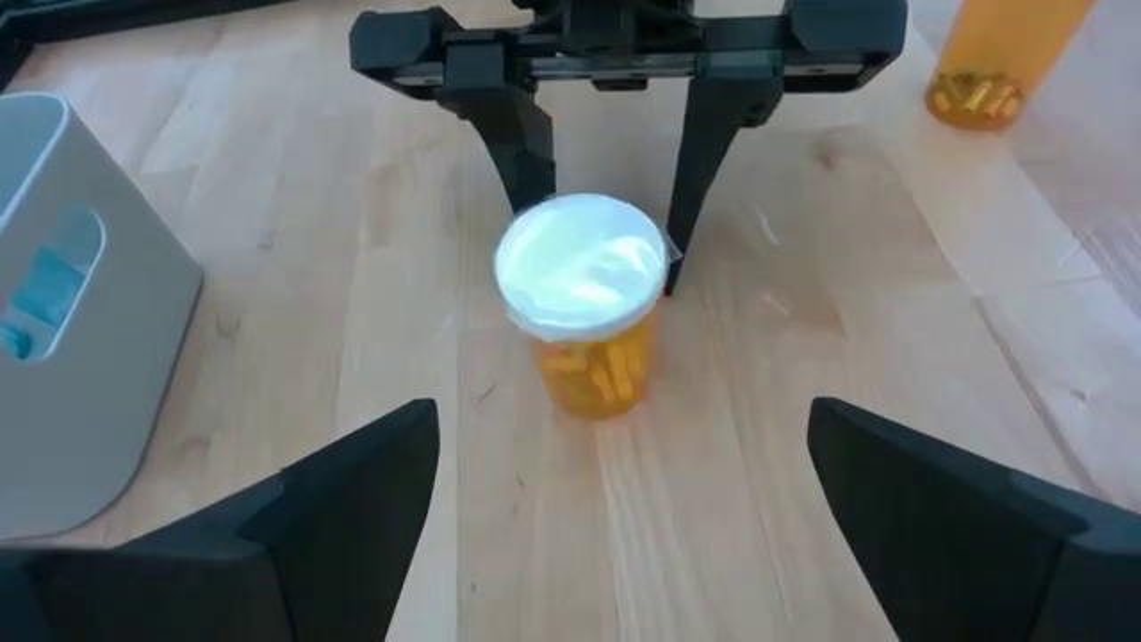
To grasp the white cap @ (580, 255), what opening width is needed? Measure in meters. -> 0.045 meters
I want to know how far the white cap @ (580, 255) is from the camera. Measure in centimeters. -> 15.4 centimeters
